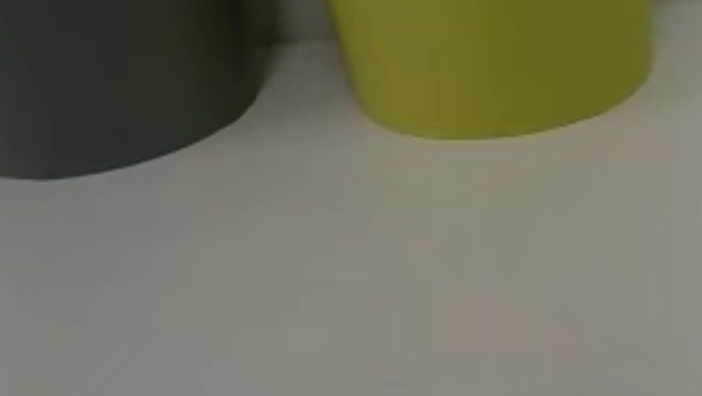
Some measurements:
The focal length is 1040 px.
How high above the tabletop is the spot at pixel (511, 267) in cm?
0.0
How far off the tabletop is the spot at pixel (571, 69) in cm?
2.8
